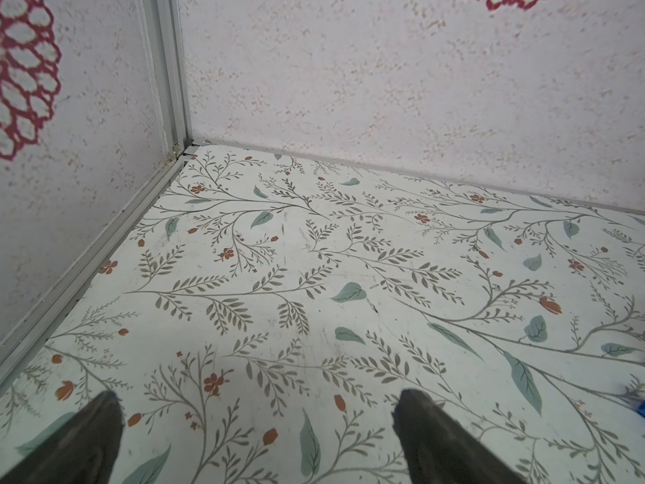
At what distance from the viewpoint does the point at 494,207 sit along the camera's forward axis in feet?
1.308

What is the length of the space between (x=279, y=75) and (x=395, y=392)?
14.63 inches

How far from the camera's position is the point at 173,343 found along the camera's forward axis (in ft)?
0.662

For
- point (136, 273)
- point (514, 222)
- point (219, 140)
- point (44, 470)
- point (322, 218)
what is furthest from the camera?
point (219, 140)

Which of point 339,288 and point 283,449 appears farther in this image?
point 339,288

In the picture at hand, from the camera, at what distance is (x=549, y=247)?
1.182 feet

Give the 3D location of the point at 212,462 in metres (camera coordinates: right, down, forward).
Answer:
(-0.064, 0.119, 0.162)

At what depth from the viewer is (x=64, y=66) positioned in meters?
0.233

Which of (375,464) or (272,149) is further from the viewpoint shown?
(272,149)

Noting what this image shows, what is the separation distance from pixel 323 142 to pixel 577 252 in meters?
0.310

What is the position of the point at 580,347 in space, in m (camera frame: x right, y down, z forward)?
(0.194, 0.076, 0.275)

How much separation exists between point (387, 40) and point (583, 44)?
198 mm

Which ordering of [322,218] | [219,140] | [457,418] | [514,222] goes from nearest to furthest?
[457,418], [322,218], [514,222], [219,140]

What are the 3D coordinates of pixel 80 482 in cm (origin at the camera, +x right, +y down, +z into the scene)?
(-6.0, 5.7, 6.4)

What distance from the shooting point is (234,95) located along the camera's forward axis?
0.411 meters

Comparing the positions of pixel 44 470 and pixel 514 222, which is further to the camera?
pixel 514 222

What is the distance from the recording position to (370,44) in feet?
1.219

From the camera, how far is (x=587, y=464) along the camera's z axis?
214 millimetres

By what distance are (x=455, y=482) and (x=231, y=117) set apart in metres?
0.456

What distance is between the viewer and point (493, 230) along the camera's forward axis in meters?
0.366

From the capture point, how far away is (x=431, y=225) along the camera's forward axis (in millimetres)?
355

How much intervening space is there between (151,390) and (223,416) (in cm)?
5.1

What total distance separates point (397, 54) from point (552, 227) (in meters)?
0.256
